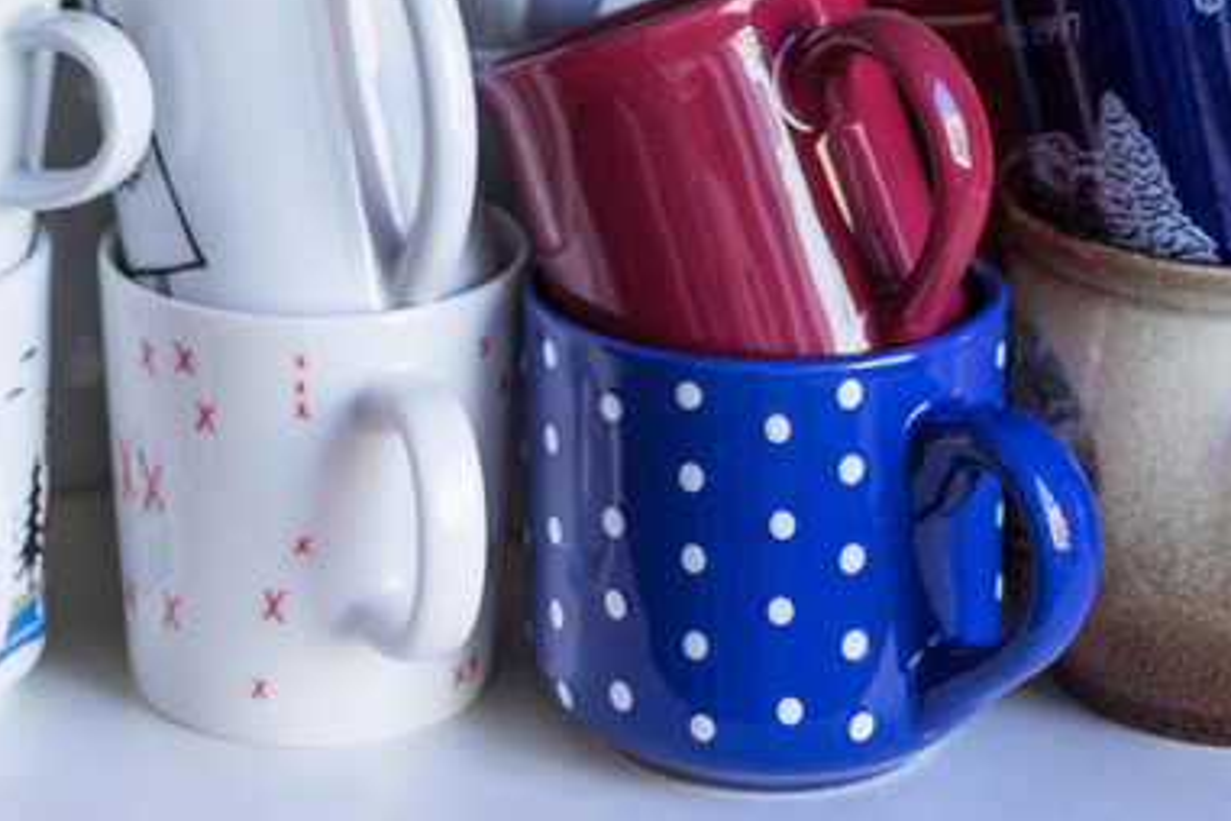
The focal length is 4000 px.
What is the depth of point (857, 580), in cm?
77.8
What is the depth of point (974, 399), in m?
0.79
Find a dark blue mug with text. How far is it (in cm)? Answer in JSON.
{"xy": [1213, 66], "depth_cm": 78.1}
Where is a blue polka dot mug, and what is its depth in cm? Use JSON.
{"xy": [789, 547], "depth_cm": 77.6}
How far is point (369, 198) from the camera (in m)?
0.80
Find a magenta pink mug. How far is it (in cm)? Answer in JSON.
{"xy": [751, 163], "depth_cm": 76.9}
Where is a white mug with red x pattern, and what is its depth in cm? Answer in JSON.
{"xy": [308, 505], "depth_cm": 80.1}
